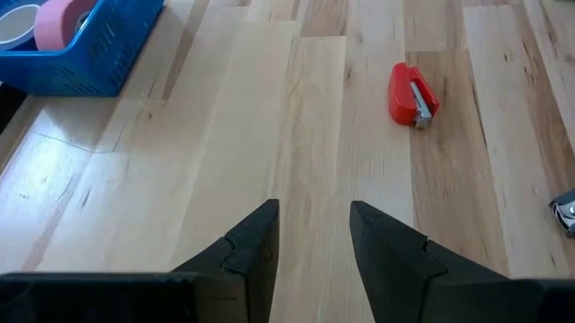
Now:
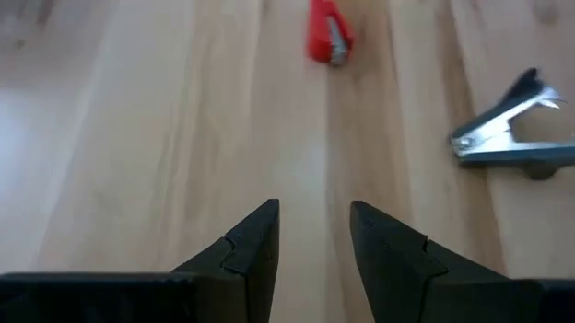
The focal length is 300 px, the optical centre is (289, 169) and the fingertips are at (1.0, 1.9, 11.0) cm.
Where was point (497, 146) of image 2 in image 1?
out of view
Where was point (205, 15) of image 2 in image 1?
[294, 81]
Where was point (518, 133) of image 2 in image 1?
out of view
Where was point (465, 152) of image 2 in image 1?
[574, 221]
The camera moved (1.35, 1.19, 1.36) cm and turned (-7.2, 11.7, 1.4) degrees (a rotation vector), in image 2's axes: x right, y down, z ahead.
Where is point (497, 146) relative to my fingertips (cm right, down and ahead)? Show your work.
Same point in image 1: out of view, so can't triangulate
Depth by eye ≈ 15.2 cm
Right of the camera ≈ 10.7 cm
Down from the camera ≈ -1.1 cm
Offset = (right, down, depth) − fingertips = (10.7, -1.1, 15.2) − (1.0, 1.9, 11.0) = (9.7, -3.0, 4.2) cm
Between the fingers? no
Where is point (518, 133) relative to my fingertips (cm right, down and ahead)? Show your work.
Same point in image 1: out of view, so can't triangulate
Depth by eye ≈ 17.4 cm
Right of the camera ≈ 13.5 cm
Down from the camera ≈ -2.1 cm
Offset = (right, down, depth) − fingertips = (13.5, -2.1, 17.4) − (1.0, 1.9, 11.0) = (12.5, -4.0, 6.4) cm
Between the fingers? no
